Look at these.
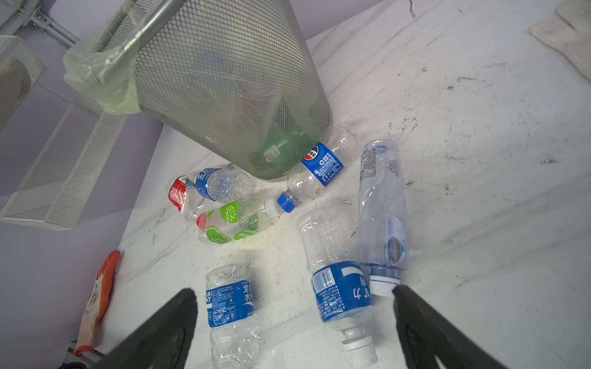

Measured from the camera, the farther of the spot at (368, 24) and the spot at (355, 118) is the spot at (368, 24).
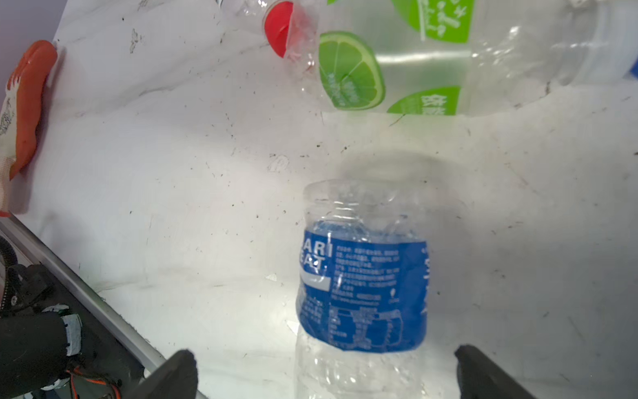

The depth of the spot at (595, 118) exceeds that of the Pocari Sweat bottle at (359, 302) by 2.7 cm.
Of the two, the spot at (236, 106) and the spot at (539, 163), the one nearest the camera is the spot at (539, 163).
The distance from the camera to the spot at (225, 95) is 24.7 cm.
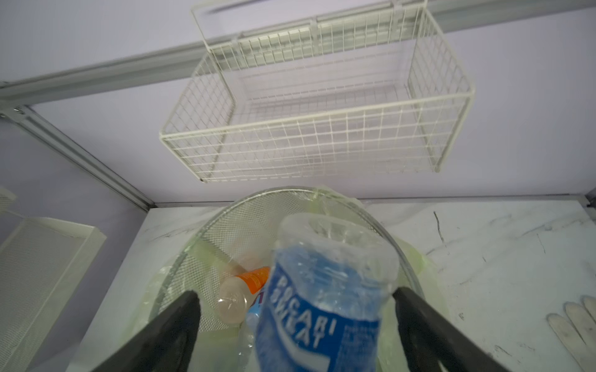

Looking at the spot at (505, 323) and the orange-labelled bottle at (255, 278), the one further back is the spot at (505, 323).
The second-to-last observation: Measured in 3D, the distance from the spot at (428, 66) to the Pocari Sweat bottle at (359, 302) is 10.6 cm.
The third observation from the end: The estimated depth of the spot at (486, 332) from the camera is 20.4 cm.
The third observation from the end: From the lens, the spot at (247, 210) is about 34.6 cm away.
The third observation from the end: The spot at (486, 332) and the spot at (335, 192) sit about 22.1 cm from each other.
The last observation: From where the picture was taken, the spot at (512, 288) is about 38.5 cm away.
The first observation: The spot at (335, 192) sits 34.5 cm from the camera.
